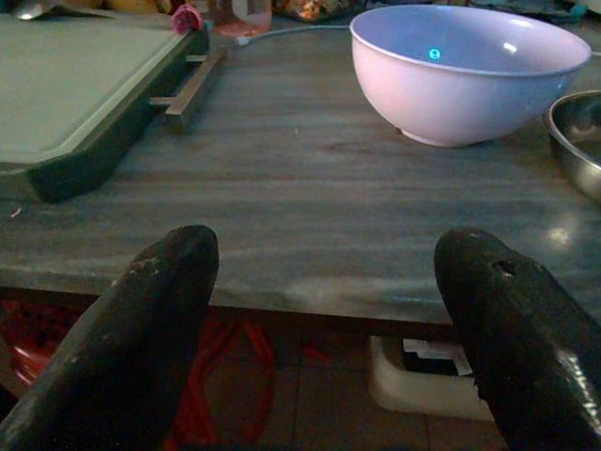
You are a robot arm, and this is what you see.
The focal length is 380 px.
Q: I need the actual distance from pixel x=436, y=109 to pixel x=265, y=39, not the on-screen one. Use centimetres. A rough figure will do.
A: 24
Q: I'd like the distance from the camera to pixel x=254, y=148. Use centimetres. A rough figure will do.
A: 24
Q: Any idea how far pixel x=281, y=386 is from pixel x=418, y=15 (centimetres)? A rough figure will do.
A: 77
Q: Tell me: pixel x=418, y=15 or pixel x=281, y=386, which is nearer the camera?
A: pixel x=418, y=15
Q: Estimate the distance between the camera and pixel x=75, y=356. Use centimetres. A rough figure will do.
A: 6
